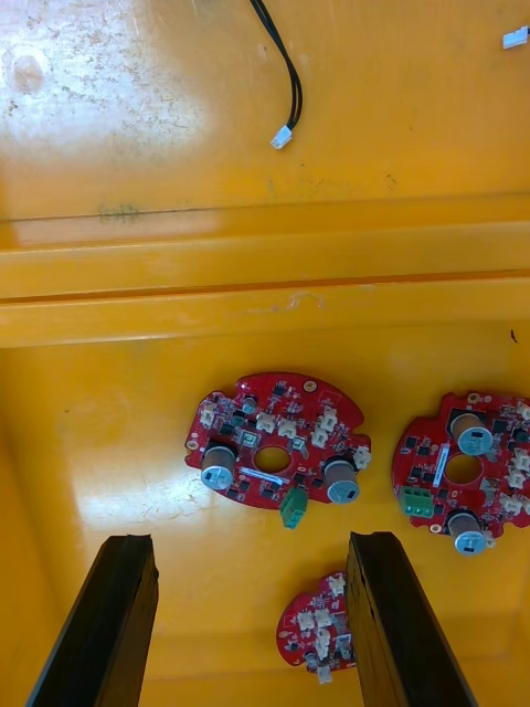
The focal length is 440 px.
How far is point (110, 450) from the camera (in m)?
0.232
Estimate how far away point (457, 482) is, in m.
0.242
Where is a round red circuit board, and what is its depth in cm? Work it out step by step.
Pixel: (311, 423)
Edges: (187, 440), (369, 440)
Span in pixels = 369 - 187 = 182 px
True span: about 9.4 cm
Distance from the camera = focal length * true span / span in pixels = 440 * 9.4 / 182 = 22.7 cm
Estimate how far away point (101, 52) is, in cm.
17.2
